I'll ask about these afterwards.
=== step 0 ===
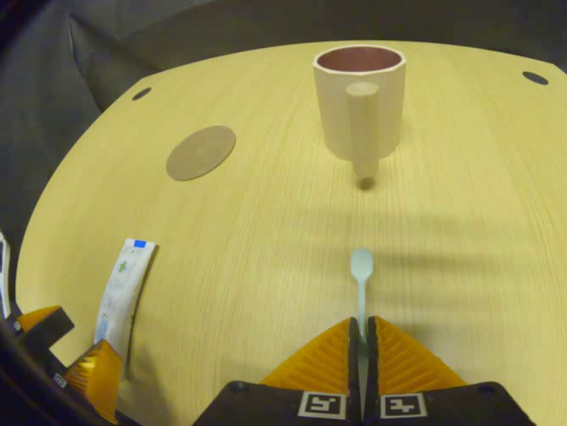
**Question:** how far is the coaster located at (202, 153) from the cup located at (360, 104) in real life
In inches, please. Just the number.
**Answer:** 8.5

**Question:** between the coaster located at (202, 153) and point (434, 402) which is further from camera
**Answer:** coaster located at (202, 153)

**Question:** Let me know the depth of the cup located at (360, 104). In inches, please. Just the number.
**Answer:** 6.1

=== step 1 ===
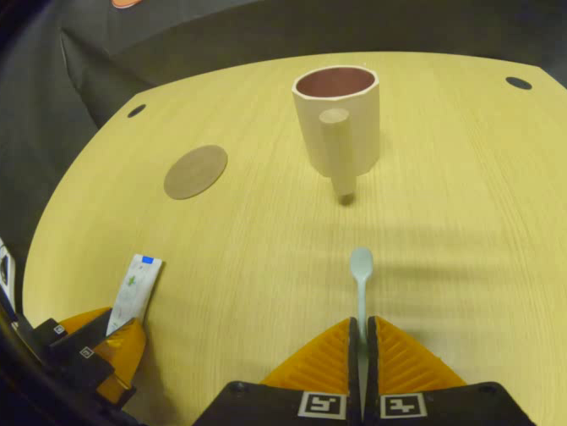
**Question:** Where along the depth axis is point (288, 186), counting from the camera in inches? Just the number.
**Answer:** 11.1

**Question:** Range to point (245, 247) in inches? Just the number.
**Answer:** 9.8

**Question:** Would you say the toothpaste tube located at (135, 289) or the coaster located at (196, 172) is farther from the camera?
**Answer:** coaster

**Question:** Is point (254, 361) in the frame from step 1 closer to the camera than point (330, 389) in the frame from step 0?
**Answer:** No

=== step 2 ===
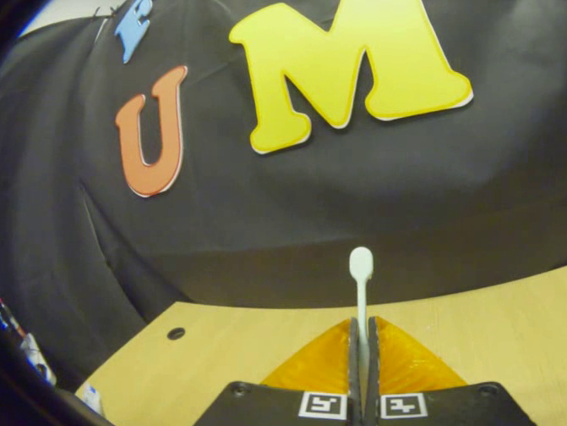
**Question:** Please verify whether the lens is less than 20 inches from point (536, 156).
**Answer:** Yes

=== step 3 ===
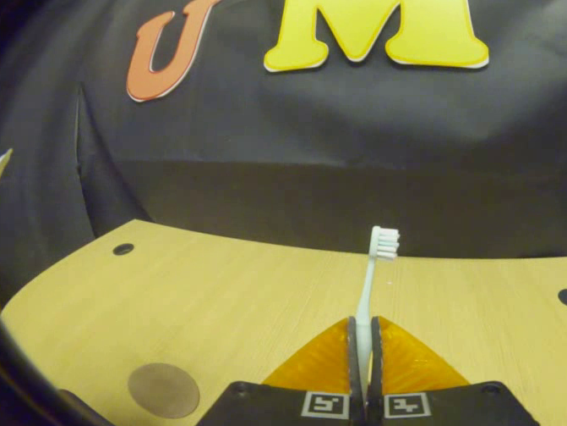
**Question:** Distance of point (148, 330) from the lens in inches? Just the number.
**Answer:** 12.2

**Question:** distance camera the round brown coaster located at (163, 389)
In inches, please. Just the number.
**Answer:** 8.5

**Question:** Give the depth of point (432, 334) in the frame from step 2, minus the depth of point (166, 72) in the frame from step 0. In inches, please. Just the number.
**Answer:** -13.0

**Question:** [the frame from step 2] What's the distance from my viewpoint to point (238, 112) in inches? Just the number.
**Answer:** 20.2

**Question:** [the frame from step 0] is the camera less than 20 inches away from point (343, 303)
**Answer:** Yes

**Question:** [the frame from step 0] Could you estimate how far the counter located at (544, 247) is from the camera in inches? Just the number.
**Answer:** 5.6

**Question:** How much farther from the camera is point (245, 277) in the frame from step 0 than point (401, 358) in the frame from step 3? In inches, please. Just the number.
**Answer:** 4.5

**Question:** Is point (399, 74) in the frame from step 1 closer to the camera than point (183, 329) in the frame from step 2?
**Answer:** Yes

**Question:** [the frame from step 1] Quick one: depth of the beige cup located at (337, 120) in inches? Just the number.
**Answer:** 6.9

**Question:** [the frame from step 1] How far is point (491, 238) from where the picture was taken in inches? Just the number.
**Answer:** 7.2

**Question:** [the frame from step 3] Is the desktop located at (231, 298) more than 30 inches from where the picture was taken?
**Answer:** No

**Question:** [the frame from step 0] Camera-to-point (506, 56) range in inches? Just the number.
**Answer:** 13.9

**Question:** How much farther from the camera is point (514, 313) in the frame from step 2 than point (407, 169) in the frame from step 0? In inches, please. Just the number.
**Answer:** 1.5

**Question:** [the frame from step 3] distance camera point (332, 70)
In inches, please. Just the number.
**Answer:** 14.9

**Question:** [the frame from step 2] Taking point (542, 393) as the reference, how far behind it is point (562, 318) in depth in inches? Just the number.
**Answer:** 2.9

